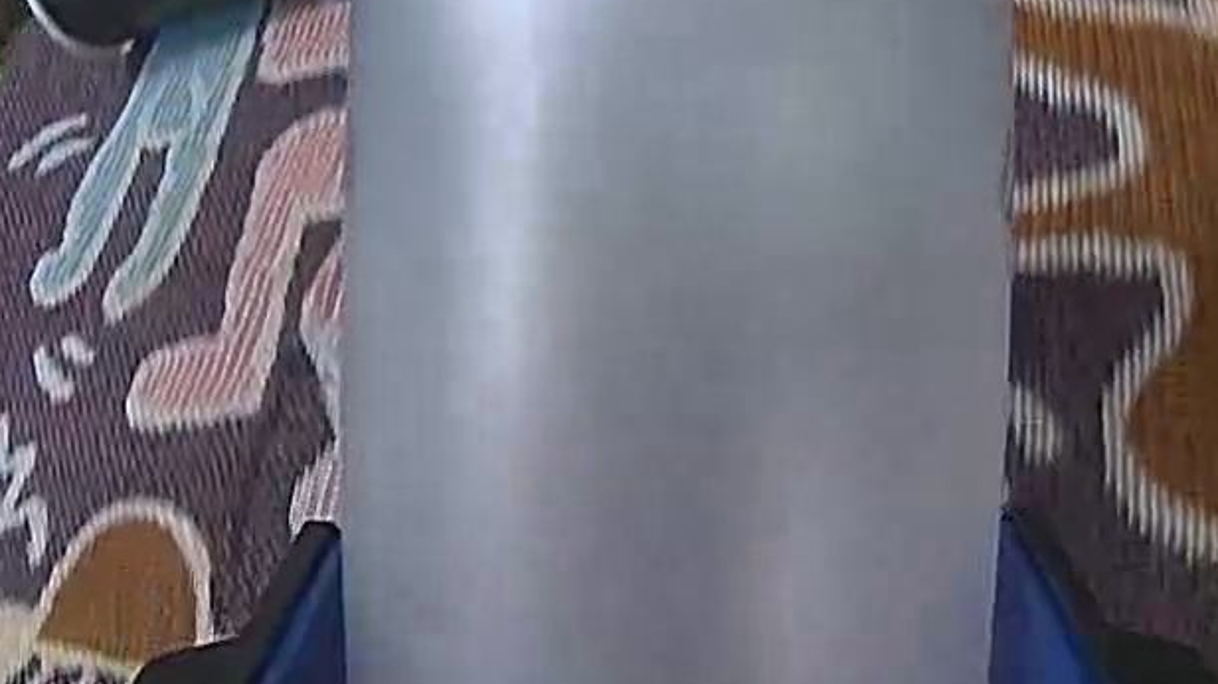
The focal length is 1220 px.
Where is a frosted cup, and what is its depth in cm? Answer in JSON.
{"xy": [671, 402], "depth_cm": 9.5}
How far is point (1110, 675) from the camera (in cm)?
8.7
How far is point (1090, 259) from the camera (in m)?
0.233
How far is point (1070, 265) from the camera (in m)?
0.234
